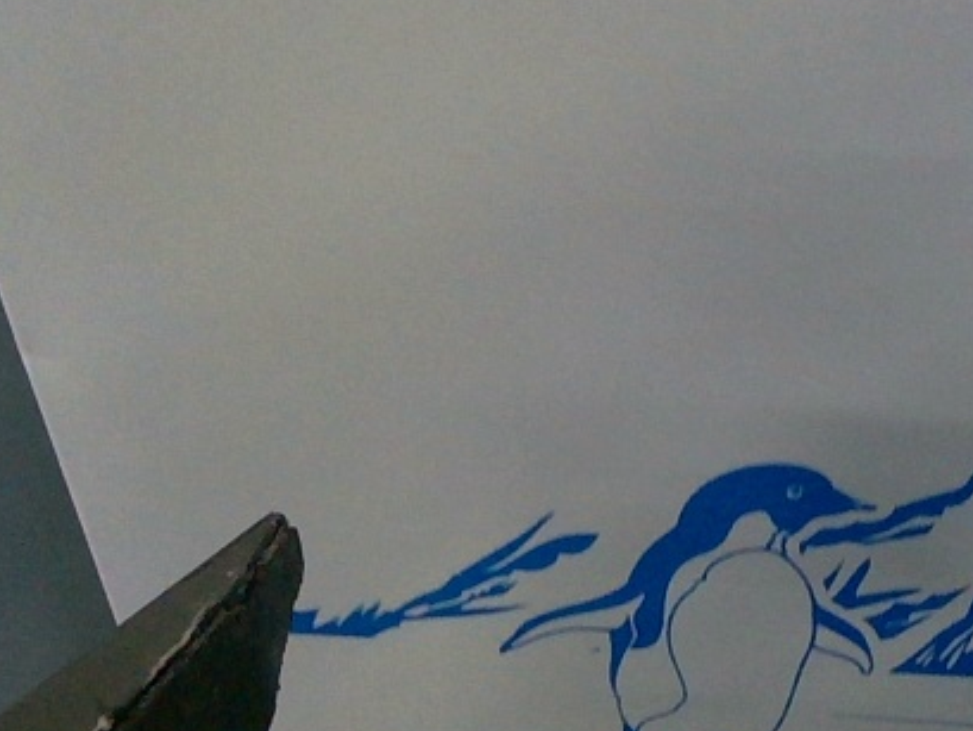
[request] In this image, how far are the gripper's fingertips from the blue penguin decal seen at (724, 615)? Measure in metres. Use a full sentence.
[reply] Measured at the fingertips, my distance to the blue penguin decal seen at (724, 615) is 0.171 meters.
